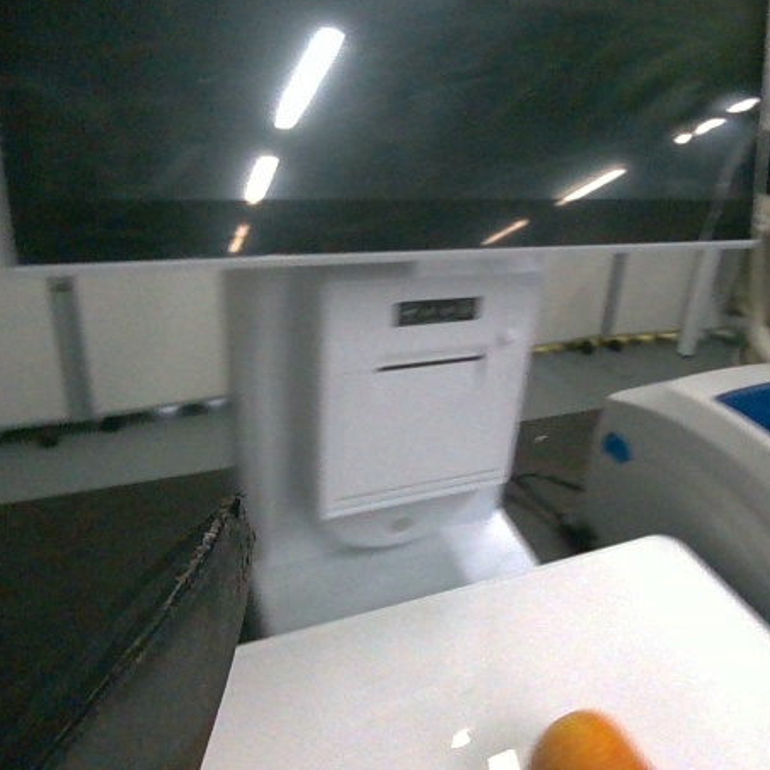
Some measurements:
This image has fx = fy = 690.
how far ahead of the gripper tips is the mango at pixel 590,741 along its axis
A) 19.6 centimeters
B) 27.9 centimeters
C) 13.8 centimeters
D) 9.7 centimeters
D
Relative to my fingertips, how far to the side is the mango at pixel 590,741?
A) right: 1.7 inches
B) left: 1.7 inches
A
